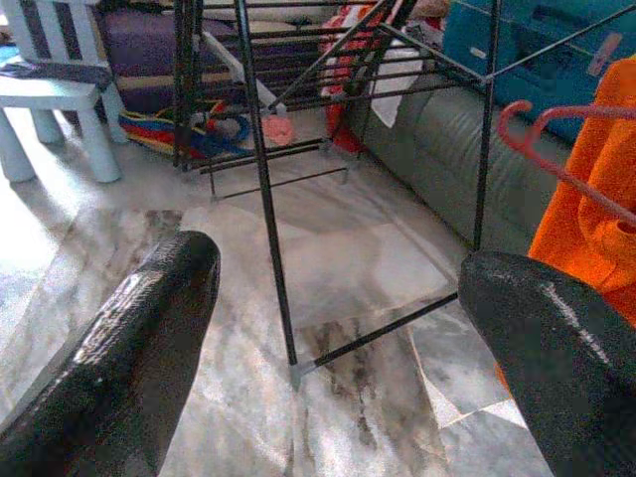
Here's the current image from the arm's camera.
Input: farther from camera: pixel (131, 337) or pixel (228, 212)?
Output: Pixel (228, 212)
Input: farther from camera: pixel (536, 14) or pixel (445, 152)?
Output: Pixel (445, 152)
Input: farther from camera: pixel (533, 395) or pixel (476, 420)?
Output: Pixel (476, 420)
